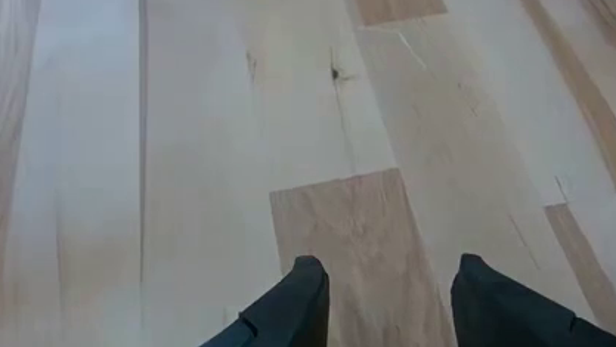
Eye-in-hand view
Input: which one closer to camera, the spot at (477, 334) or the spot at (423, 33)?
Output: The spot at (477, 334)
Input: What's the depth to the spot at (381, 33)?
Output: Roughly 207 millimeters
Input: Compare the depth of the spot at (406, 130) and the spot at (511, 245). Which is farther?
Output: The spot at (406, 130)
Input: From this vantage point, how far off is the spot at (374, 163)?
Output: Roughly 171 millimeters
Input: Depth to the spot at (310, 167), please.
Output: Roughly 172 millimeters
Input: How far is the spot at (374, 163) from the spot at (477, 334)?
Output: Roughly 93 millimeters
